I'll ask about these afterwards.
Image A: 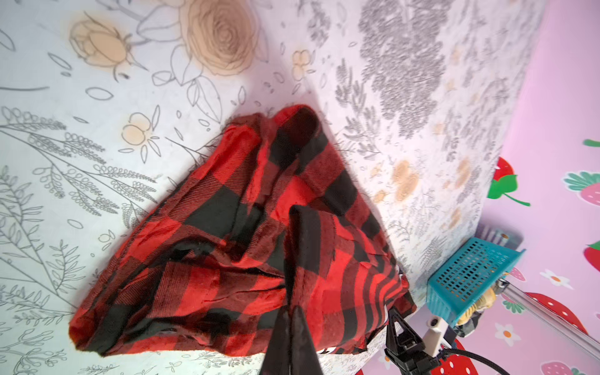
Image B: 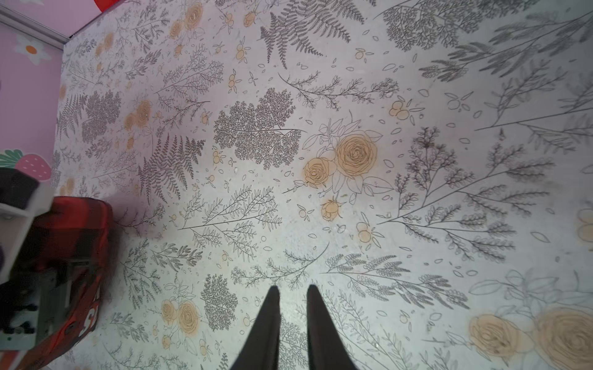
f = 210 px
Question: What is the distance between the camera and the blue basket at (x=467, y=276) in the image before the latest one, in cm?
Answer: roughly 56.3 cm

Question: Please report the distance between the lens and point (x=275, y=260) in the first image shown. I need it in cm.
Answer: roughly 19.9 cm

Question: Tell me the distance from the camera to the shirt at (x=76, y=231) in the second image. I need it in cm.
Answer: roughly 27.4 cm

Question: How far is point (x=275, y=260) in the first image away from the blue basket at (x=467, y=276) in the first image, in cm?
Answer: roughly 62.6 cm

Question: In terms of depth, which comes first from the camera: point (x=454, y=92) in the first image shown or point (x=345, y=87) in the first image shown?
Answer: point (x=345, y=87) in the first image shown

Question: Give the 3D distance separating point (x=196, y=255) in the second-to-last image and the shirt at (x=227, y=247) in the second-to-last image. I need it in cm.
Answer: roughly 2.4 cm

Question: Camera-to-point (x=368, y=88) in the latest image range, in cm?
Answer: roughly 20.0 cm

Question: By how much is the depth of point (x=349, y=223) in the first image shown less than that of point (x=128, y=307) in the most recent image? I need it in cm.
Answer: 10.7 cm

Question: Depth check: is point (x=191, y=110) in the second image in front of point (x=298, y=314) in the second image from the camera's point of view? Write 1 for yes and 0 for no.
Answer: 0

